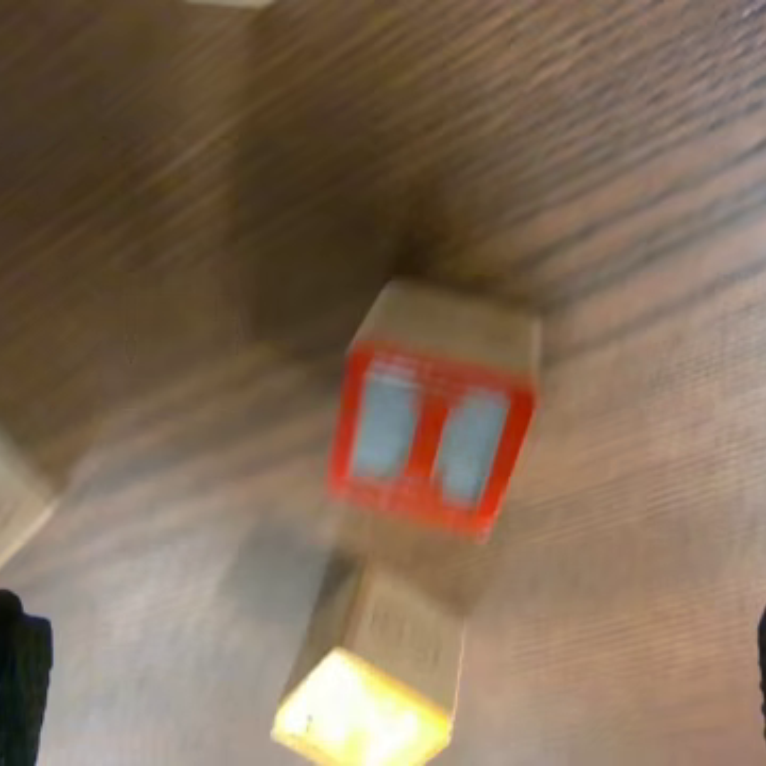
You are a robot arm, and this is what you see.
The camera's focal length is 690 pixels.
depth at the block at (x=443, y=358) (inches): 4.1
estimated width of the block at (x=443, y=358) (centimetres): 2.9
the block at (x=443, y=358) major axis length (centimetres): 4.0
